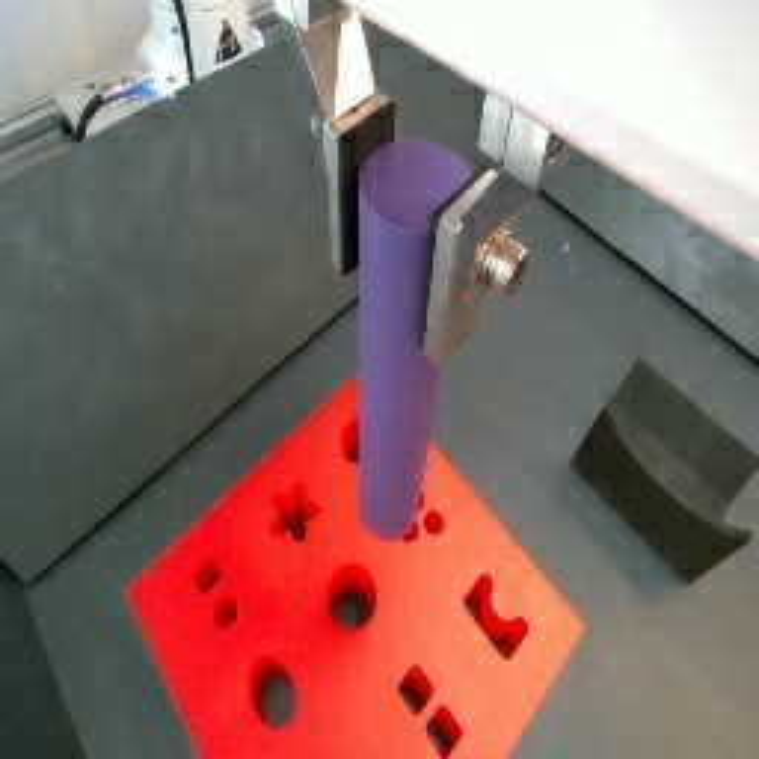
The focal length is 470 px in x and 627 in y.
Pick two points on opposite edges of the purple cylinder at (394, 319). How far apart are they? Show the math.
Physical size ≈ 14.9 cm
Edges: (367, 523), (418, 141)
Size in the image = √((418 - 367)² + (523 - 141)²) = 385 px
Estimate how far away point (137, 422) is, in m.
0.400
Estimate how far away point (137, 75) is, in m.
0.690
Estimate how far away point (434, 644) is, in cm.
31.5
